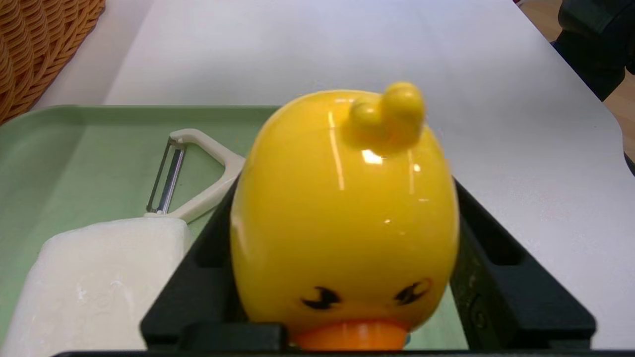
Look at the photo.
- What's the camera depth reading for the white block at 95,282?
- roughly 12.5 centimetres
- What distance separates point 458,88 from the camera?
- roughly 26.1 centimetres
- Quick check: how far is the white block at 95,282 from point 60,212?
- roughly 7.5 centimetres
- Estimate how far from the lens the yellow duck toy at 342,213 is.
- roughly 6.4 centimetres
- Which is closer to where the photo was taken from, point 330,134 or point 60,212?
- point 330,134
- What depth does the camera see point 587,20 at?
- roughly 29.1 centimetres
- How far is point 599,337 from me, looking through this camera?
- roughly 15.0 centimetres
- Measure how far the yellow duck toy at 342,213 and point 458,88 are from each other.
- roughly 24.1 centimetres
